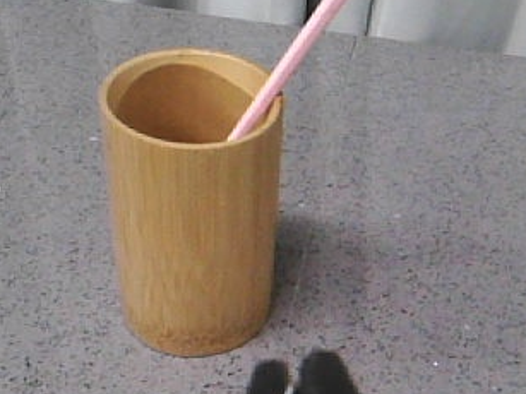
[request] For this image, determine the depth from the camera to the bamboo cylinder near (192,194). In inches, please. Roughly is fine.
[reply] Its depth is about 14 inches.
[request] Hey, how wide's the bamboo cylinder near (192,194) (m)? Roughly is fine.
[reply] Around 0.07 meters, I'd say.
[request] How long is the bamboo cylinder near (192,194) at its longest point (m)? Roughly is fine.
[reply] My estimate is 0.15 meters.
